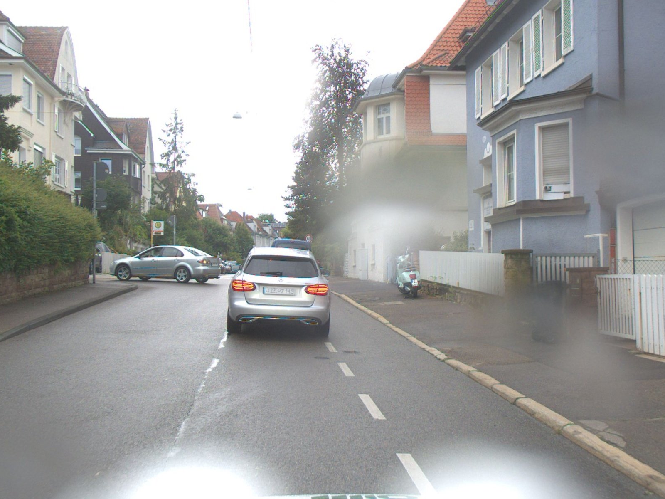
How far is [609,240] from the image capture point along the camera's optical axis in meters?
13.9

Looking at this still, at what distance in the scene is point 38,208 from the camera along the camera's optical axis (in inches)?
596

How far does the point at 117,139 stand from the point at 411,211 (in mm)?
45326

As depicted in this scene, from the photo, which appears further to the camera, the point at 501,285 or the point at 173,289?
the point at 173,289

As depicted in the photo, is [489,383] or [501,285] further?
[501,285]

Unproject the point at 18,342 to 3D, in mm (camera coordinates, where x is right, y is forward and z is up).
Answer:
(-4762, 10185, -1351)

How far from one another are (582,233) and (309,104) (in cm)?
2758

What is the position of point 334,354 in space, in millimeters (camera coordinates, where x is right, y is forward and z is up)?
(31, 9913, -1472)

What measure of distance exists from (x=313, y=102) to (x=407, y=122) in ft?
41.4

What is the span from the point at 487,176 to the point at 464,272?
16.3ft

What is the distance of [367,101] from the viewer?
32.3 metres

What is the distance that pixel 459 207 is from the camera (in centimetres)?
2891

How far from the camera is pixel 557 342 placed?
10281 mm

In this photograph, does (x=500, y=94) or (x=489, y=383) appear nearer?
(x=489, y=383)

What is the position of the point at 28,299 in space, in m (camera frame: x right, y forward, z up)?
(-6.94, 15.29, -1.09)

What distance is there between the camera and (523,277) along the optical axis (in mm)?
13563

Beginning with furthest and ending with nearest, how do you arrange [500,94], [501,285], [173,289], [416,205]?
[416,205]
[173,289]
[500,94]
[501,285]

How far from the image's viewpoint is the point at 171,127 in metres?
72.5

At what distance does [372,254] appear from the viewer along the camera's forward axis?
101ft

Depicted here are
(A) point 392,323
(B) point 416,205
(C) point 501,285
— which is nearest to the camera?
(A) point 392,323

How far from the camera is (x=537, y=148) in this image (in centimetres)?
1539

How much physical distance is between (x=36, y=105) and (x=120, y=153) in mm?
27517

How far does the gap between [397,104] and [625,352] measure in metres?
23.9
